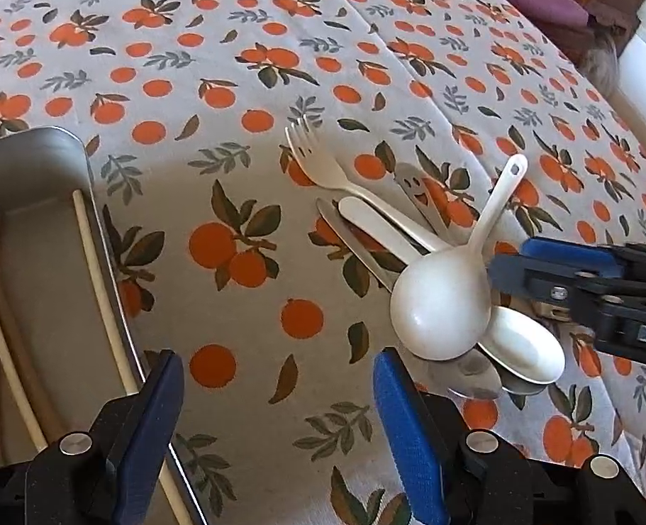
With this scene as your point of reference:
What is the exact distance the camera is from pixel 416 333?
214 mm

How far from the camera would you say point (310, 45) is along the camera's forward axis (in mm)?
332

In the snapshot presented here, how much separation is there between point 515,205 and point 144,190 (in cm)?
24.9

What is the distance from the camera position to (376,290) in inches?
9.14

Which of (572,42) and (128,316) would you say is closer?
(128,316)

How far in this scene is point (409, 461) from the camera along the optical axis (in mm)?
91

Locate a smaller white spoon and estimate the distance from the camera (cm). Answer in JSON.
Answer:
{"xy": [526, 349], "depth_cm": 22.2}

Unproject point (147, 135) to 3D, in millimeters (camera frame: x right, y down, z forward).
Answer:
(-109, -79, 249)

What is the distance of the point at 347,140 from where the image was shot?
0.929ft

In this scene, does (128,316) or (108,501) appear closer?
(108,501)

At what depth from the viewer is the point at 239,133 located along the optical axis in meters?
0.27

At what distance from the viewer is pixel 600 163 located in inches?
14.08

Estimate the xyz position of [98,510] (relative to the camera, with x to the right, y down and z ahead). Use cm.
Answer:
(-3.8, 4.5, 6.1)

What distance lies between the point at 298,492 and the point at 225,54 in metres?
0.30

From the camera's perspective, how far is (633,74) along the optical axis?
1370mm

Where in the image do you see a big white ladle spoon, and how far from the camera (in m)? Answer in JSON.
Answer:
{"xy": [437, 310], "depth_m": 0.212}

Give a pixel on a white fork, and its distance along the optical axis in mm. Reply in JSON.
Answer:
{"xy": [317, 164], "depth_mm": 264}

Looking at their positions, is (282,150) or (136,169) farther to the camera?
(282,150)

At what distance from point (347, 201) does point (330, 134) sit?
6.2cm

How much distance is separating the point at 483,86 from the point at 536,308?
0.22 metres
